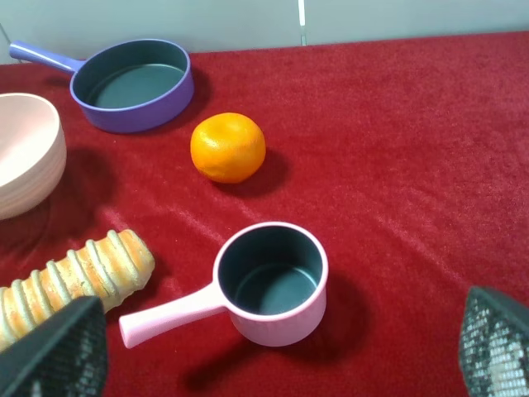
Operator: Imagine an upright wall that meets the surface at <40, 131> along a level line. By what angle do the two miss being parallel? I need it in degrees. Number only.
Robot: 28
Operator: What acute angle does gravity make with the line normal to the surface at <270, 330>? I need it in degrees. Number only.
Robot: 84
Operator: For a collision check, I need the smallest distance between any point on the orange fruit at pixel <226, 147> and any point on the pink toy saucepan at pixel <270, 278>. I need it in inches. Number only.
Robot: 3.4
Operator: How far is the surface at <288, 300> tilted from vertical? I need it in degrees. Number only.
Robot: 89
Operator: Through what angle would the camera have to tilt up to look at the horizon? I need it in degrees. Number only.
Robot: 49
